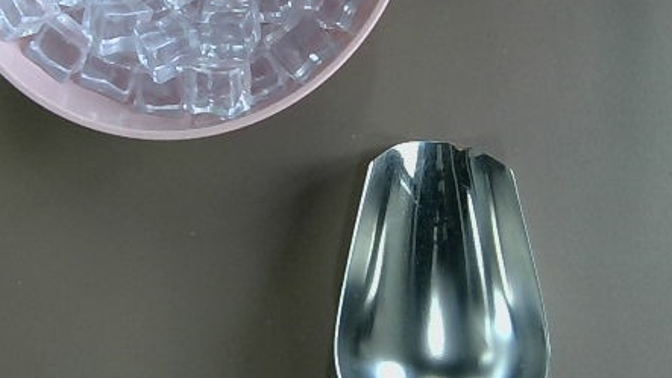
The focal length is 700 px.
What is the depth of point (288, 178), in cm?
37.1
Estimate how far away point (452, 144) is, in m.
0.36
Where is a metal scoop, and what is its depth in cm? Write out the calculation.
Location: (440, 328)
Endpoints: (337, 318), (543, 318)
Size in the image = 543 - 337 = 206 px
Physical size ≈ 9.6 cm
Distance from the camera = focal length * physical size / size in the image = 700 * 9.6 / 206 = 32.6 cm
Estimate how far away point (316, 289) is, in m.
0.37
